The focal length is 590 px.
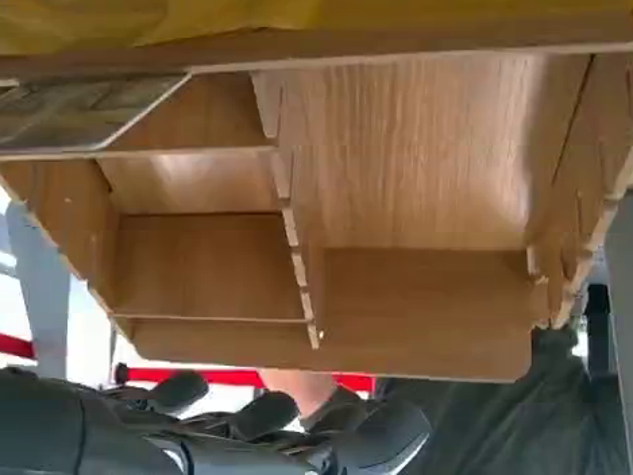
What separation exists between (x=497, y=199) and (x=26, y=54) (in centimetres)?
18.5

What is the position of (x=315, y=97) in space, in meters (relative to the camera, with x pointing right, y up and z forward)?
(-0.001, 0.051, 0.219)

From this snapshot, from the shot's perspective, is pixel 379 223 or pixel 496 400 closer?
pixel 379 223

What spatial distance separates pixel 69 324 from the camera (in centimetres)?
125.2

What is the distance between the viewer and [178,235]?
0.273 m

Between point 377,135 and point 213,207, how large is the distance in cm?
8.5

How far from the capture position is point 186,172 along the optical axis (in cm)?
25.3

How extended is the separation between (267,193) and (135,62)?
0.109 meters

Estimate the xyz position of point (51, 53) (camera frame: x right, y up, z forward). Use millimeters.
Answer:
(-76, 53, 165)

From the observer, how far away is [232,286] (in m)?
0.262

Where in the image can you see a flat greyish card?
(45, 114)

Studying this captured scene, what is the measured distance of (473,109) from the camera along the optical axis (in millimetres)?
218

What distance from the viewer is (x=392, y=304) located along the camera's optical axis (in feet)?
0.901

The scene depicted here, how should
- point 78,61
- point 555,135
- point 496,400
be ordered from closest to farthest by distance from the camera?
point 78,61, point 555,135, point 496,400

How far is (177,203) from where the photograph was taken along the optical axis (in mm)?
270

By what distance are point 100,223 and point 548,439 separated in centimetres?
88.1

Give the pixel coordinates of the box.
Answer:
(410, 149)

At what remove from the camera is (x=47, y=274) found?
130.1 cm

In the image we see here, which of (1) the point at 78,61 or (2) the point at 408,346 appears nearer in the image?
(1) the point at 78,61
